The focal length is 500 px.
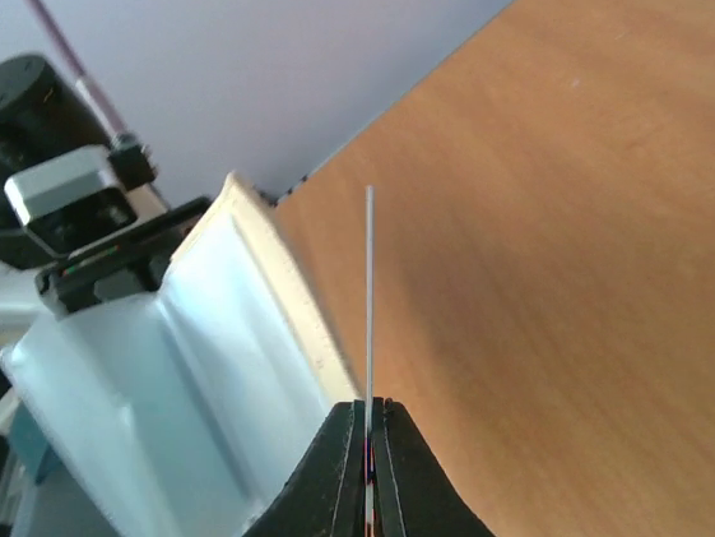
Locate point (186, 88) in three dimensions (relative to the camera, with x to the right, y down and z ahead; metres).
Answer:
(-0.229, -0.241, 0.664)

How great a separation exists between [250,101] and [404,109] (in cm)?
22.1

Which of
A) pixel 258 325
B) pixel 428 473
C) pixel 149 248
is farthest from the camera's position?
pixel 149 248

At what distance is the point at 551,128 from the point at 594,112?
0.040 meters

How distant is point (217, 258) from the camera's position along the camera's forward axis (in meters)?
0.175

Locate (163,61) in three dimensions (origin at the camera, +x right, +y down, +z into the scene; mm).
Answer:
(-249, -265, 635)

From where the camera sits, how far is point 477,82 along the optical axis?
575 mm

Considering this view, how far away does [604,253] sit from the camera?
1.220ft

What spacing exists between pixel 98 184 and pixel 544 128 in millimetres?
402

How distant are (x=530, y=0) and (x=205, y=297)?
1.945 ft

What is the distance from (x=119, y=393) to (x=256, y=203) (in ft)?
0.295

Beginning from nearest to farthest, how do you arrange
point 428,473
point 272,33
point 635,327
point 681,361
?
point 428,473, point 681,361, point 635,327, point 272,33

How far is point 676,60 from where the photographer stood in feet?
1.369

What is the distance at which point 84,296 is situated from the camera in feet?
0.846

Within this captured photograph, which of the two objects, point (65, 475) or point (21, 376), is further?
point (65, 475)

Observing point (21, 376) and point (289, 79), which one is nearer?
point (21, 376)

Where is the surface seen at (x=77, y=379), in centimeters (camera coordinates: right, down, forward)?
(-10.2, 4.0, 18.4)

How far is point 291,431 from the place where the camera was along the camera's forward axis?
175mm

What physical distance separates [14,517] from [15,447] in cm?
9.3

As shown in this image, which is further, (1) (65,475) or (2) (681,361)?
(1) (65,475)

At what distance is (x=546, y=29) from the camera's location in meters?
0.545

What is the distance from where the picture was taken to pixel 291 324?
0.523 ft

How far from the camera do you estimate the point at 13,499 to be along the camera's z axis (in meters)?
0.745
